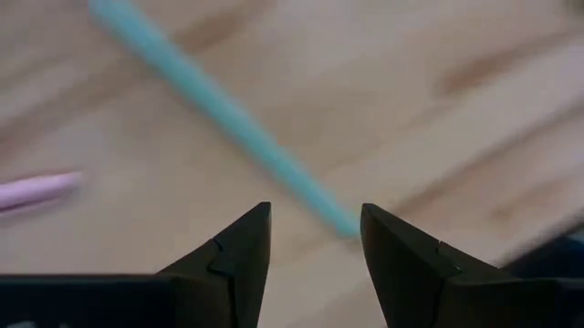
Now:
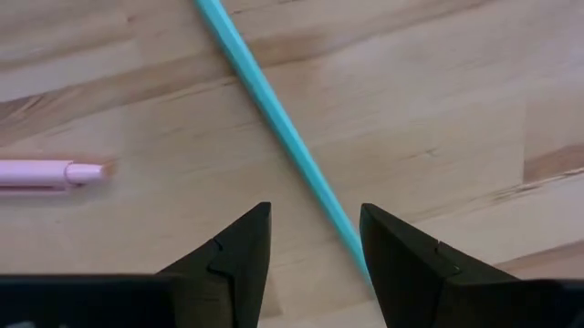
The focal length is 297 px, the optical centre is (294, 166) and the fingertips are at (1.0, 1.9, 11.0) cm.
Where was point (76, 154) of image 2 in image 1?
[46, 169]
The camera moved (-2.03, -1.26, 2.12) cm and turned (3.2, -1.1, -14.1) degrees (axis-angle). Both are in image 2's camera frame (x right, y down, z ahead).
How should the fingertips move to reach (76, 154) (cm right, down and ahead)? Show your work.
Match in image 1: (46, 169)
Lens distortion: small
With the camera's turn undone = (46, 169) rotated by (-3.2, 1.1, 14.1) degrees = (61, 127)
Shift in y = 127 - 154 = -27 px
Pixels from centre = 127 - 166 = -39 px
Depth = (focal length * move down - pixels from centre * move ahead) / shift = (297 * (-1.26) - (-39) * 2.12) / (-27) = (-374.22 - (-82.68)) / (-27) = -291.54 / (-27) = 10.8 cm
Right of the camera = (x - centre x) * depth / focal length = (76 - 294) * 10.8 / 297 = -7.9 cm
Down from the camera = (y - centre y) * depth / focal length = (154 - 166) * 10.8 / 297 = -0.4 cm
From the fingertips = (right, down, depth) - fingertips = (-7.9, -0.4, 10.8) - (1.0, 1.9, 11.0) = (-8.9, -2.3, -0.2) cm
If I closed now, would that point be between the fingertips? no
